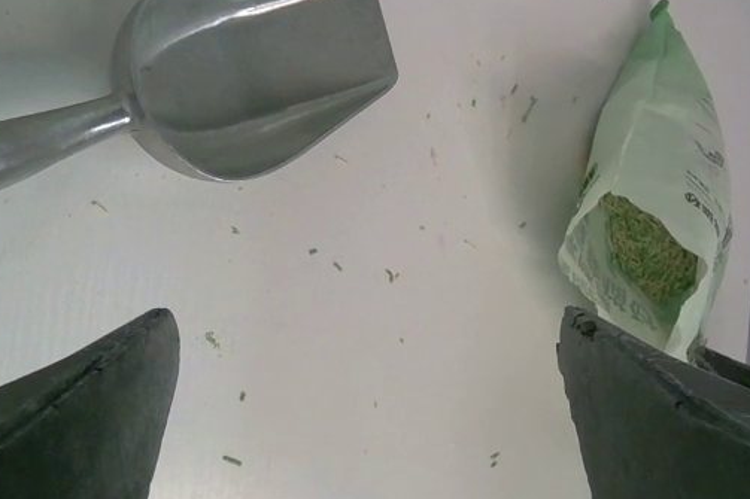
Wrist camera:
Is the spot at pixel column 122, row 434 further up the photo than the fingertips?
no
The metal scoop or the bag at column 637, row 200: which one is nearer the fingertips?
metal scoop
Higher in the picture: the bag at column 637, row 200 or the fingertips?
the bag at column 637, row 200
